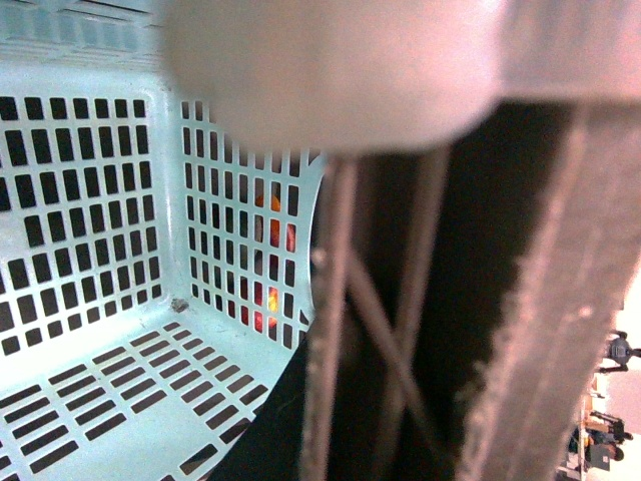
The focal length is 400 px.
Judging from the image, how far is pixel (60, 237) from pixel (223, 359)?
[1] 700 mm
[2] 418 mm
[3] 250 mm
[4] 149 mm
4
Distance of pixel (226, 359) from the lens?
[1] 673 mm
[2] 151 mm
[3] 319 mm
3
Let me check the distance from pixel (80, 419) to pixel (226, 359).
[1] 105 mm
[2] 48 mm
1
Next: pixel (278, 416) or pixel (80, 419), which is closer to the camera?
[1] pixel (278, 416)
[2] pixel (80, 419)
1
